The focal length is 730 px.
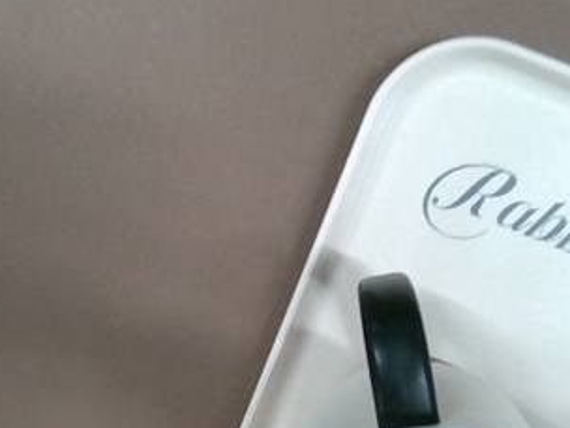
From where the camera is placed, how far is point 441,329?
0.257 m

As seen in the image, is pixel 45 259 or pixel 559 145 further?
pixel 45 259

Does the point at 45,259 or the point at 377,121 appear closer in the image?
the point at 377,121

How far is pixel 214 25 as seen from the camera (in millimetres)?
260

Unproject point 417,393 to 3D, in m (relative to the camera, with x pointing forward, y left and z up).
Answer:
(0.184, -0.034, -0.046)

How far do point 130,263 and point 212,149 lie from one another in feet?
0.171

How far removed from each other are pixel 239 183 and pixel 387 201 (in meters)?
0.053

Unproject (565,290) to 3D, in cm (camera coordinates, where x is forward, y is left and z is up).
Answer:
(25.4, -9.6, -2.7)

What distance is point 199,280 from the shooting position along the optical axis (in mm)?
266

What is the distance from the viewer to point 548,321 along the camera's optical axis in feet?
0.836

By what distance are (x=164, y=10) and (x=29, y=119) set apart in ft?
0.206

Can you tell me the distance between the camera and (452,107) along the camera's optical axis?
0.823ft

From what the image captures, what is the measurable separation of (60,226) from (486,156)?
0.505 ft

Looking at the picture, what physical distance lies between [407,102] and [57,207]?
13.1 cm

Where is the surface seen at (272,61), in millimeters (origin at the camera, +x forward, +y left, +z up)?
(259, 5, 52)

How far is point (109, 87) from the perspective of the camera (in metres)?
0.264

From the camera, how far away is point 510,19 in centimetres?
25.2

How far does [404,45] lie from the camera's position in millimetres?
255

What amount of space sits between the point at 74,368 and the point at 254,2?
14.9cm

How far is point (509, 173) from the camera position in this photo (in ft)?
0.826
